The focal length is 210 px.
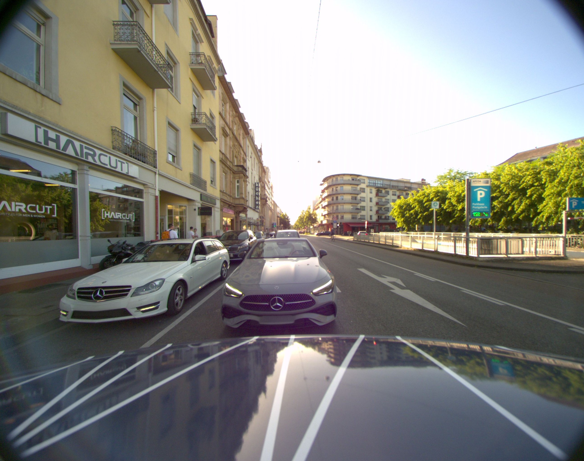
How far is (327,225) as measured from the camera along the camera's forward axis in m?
70.2

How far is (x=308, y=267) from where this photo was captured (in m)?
3.99

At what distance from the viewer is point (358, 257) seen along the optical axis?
12.3 metres

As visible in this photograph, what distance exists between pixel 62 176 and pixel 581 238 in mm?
29027

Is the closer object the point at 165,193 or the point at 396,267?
the point at 396,267

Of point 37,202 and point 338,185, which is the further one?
point 338,185

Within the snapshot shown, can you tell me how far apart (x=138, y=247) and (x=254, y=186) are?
95.8ft

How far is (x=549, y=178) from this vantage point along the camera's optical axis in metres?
15.3

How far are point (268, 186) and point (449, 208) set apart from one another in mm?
44244

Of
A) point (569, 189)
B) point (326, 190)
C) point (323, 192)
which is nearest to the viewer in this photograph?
point (569, 189)

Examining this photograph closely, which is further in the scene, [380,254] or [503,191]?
[503,191]

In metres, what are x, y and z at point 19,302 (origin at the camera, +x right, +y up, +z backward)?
(-6.22, -1.59, -4.66)

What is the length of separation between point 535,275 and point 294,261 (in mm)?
9079

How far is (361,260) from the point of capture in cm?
1103

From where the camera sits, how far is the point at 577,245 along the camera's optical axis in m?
14.1

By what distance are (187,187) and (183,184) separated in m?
0.49

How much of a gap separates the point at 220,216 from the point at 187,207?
16.2ft

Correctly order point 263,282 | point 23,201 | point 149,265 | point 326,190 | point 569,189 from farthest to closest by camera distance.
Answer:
point 326,190 → point 569,189 → point 23,201 → point 149,265 → point 263,282

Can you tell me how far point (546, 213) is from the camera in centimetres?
1512

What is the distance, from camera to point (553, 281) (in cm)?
674

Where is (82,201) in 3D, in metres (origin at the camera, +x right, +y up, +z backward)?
(-6.80, 1.01, -6.61)

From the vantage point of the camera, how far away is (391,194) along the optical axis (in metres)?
68.5

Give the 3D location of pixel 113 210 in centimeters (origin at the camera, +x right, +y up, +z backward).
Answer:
(-976, 122, -1113)
